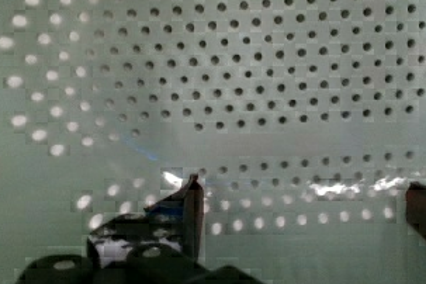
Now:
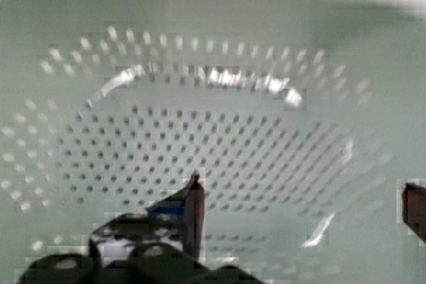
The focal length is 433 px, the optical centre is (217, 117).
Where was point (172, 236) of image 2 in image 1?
on the gripper
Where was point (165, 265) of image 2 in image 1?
on the gripper
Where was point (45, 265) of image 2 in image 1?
on the gripper
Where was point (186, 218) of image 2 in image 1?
on the gripper
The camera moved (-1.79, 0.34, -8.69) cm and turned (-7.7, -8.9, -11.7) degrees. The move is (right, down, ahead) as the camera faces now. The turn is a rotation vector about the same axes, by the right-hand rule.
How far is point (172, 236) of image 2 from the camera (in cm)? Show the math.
Match in image 1: it moves with the camera, so can't triangulate
Depth by eye: about 11.3 cm
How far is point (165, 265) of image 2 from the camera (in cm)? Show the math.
Match in image 1: it moves with the camera, so can't triangulate
Depth by eye: about 9.8 cm
